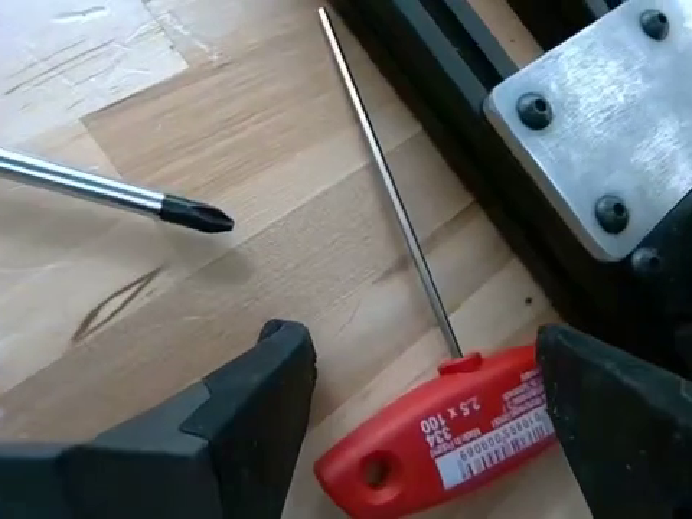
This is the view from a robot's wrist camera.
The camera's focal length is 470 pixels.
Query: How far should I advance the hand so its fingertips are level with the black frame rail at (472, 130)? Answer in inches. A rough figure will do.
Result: Around 1 inch forward.
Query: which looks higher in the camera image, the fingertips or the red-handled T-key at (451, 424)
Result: The fingertips are higher in the camera image.
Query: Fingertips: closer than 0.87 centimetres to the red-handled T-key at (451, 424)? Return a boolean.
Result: False
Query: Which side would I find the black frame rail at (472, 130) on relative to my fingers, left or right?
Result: Right!
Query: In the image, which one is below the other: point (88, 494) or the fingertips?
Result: Point (88, 494) appears below the fingertips in the image.
